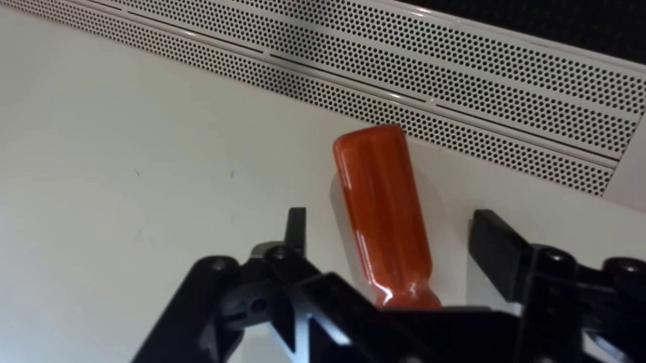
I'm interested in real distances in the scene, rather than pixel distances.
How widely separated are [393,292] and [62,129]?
18.6 cm

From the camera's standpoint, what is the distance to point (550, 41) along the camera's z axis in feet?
0.934

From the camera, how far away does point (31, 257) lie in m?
0.210

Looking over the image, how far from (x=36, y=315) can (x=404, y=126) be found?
0.288 m

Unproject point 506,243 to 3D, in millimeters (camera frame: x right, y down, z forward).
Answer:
(67, 22, 136)

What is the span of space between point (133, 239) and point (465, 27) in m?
0.281

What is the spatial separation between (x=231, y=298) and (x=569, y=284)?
9.2cm

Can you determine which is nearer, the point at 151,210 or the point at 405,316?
the point at 405,316

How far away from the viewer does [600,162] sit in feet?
0.938

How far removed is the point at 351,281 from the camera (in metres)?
0.170

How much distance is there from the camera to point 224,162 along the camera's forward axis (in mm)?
177

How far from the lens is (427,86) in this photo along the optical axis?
0.307 meters

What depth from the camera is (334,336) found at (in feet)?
0.270

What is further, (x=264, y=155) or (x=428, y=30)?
(x=428, y=30)

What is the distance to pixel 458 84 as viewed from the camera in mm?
308

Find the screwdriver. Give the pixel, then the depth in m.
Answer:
(385, 217), 0.142 m

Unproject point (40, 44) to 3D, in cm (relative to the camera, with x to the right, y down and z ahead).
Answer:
(-14.6, -7.2, 19.1)
